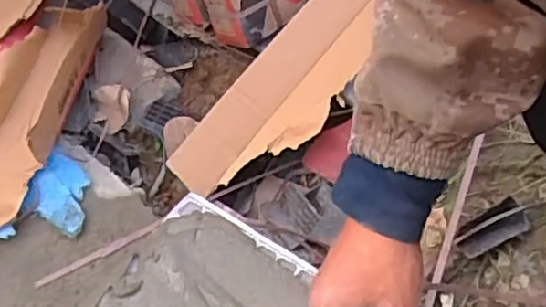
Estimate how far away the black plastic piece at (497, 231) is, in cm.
79.3
